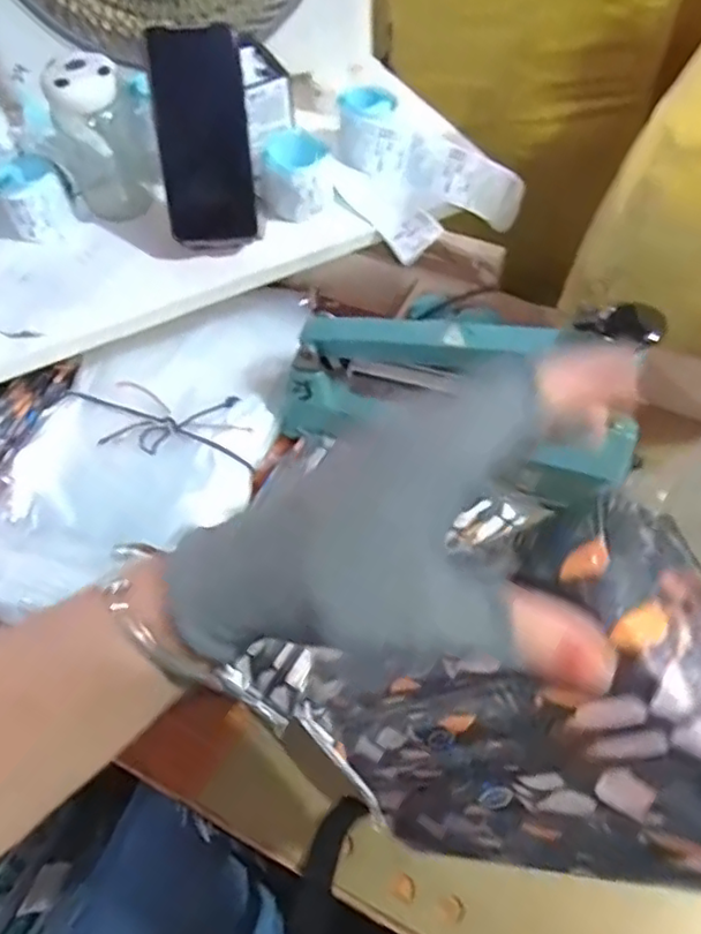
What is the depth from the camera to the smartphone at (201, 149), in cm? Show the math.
Edges: (190, 27), (215, 248)
True span across the view ≈ 18.8 cm
Span in the image = √((215 − 190)² + (248 − 27)²) = 222 px
Focal length ≈ 680 px
Distance from the camera = focal length × true span / span in the image = 680 × 18.8 / 222 = 57.6 cm
